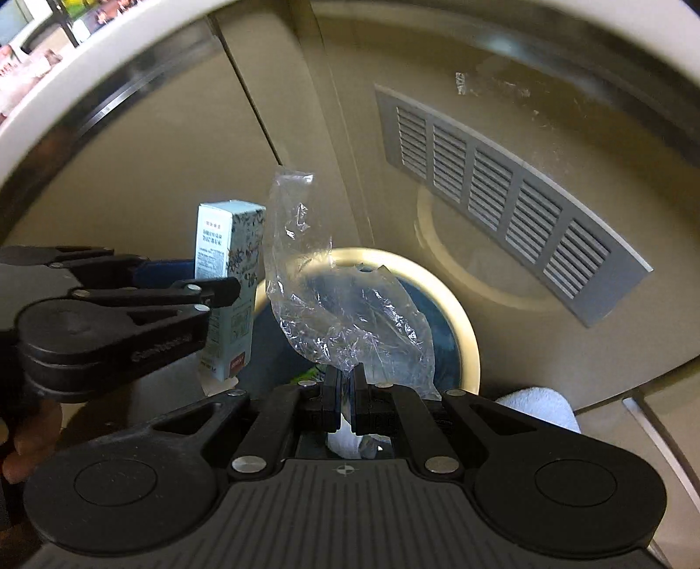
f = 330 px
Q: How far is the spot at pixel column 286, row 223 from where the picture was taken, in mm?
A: about 176 millimetres
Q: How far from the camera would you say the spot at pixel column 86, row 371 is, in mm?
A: about 75 millimetres
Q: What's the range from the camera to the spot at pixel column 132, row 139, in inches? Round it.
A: about 9 inches
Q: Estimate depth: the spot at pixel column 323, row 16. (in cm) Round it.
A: about 19 centimetres
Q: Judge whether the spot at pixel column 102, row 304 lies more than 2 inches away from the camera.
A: yes
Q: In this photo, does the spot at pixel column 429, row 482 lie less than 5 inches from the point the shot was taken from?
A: yes
